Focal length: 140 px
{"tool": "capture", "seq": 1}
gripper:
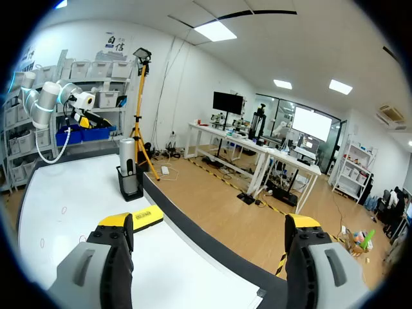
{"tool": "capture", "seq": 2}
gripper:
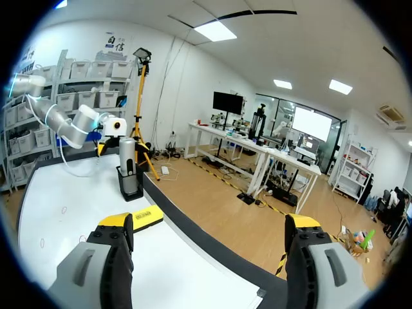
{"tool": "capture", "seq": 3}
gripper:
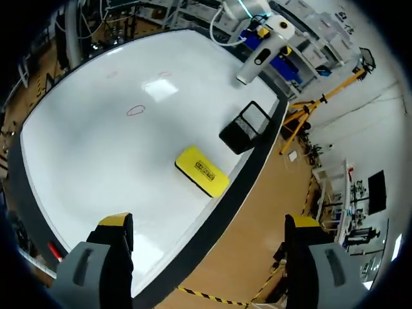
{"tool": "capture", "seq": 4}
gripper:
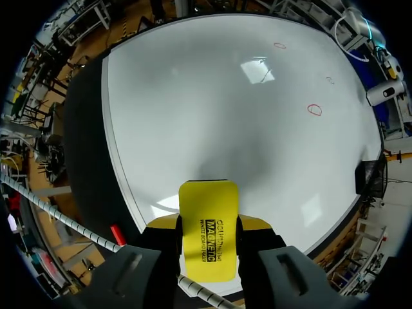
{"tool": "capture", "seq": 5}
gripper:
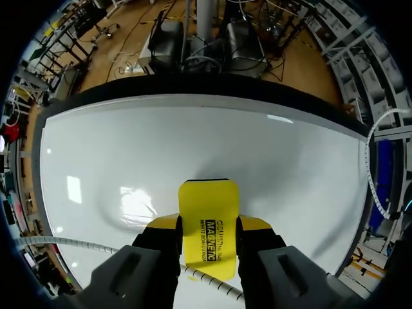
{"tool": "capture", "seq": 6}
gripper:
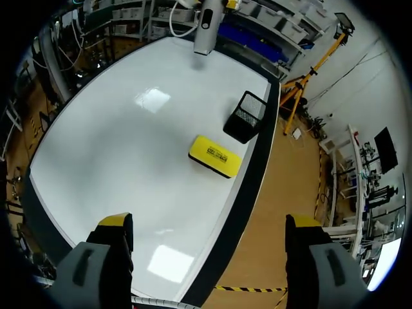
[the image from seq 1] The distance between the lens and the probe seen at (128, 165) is 0.3 metres.
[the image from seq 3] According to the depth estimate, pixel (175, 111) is 0.3 metres from the camera.
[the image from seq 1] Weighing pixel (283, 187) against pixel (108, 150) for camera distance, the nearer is pixel (108, 150).
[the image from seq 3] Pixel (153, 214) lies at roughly 0.2 metres from the camera.
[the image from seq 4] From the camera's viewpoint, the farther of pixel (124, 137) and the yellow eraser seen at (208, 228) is pixel (124, 137).
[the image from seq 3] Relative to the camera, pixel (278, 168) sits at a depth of 1.6 metres.
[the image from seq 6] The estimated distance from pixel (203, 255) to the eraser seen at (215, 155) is 0.2 metres.
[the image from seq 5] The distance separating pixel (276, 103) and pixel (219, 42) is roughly 0.9 metres.
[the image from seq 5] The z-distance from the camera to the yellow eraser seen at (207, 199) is 0.1 metres.
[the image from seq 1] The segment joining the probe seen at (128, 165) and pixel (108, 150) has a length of 0.5 metres.
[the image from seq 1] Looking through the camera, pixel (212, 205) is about 1.6 metres away.
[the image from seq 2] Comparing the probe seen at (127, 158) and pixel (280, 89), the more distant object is pixel (280, 89).
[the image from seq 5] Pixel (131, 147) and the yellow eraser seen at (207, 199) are 0.1 metres apart.
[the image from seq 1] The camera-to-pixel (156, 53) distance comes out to 1.9 metres.
